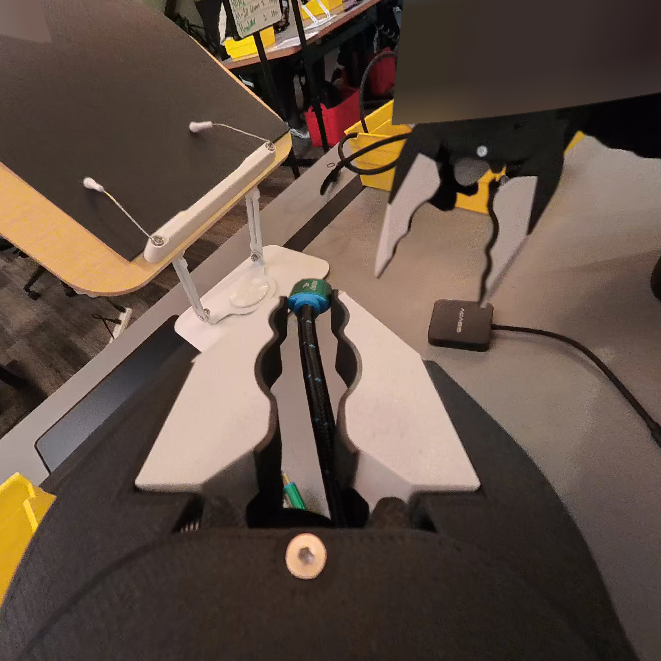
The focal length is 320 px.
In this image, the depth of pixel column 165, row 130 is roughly 35.3cm.
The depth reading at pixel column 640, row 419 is 27.9cm.
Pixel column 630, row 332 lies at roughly 32.9cm from the camera.
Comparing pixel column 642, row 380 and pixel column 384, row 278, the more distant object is pixel column 384, row 278.
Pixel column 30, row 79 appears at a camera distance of 30.8cm.
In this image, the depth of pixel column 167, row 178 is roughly 33.6cm.
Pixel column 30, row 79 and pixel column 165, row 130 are 12.9cm apart.
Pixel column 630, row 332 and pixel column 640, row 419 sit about 9.3cm from each other.
